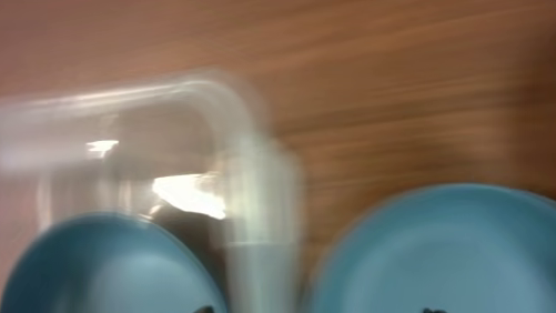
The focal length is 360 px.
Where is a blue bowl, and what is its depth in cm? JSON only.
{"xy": [108, 282], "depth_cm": 31.2}
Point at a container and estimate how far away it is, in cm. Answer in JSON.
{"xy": [155, 150], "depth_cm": 31.0}
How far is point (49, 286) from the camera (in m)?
0.30
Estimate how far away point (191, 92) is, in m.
0.30
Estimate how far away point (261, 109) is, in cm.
29.4
